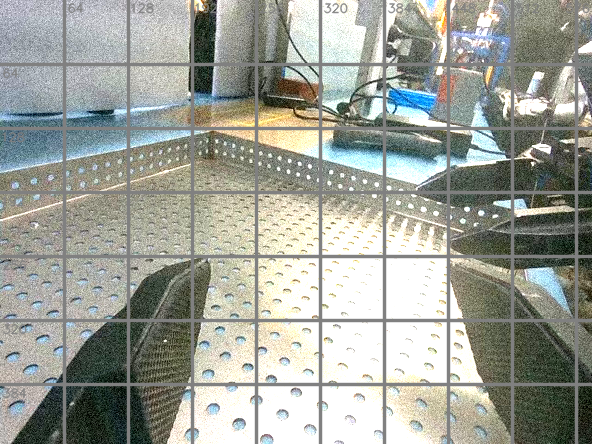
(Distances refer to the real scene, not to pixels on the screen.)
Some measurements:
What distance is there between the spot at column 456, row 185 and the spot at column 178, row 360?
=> Around 20.9 cm, point to point.
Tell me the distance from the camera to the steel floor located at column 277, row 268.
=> Depth: 28.7 cm.
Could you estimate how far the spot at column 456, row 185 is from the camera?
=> It's roughly 23.4 cm from the lens.
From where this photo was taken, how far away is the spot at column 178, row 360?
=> Roughly 7.9 cm.
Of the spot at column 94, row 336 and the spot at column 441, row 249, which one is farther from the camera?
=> I think the spot at column 441, row 249.
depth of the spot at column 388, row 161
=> 63.5 cm.
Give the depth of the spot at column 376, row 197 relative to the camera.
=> Looks like 43.5 cm.
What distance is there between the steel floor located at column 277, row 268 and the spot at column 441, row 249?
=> Close to 17.1 cm.
